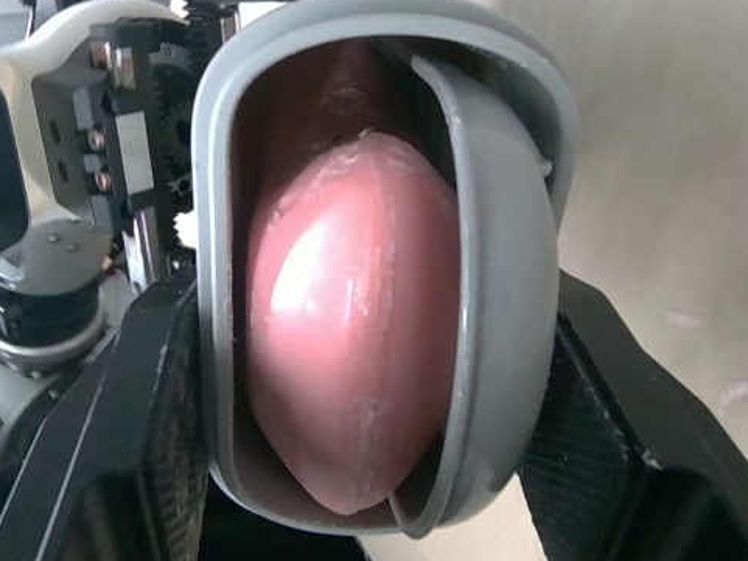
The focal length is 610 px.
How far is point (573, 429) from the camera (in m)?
0.064
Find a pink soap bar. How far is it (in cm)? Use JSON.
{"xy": [350, 311], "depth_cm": 5.8}
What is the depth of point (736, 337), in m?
0.119
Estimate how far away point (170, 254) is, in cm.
16.0
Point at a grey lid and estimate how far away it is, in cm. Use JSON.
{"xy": [498, 247], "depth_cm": 5.7}
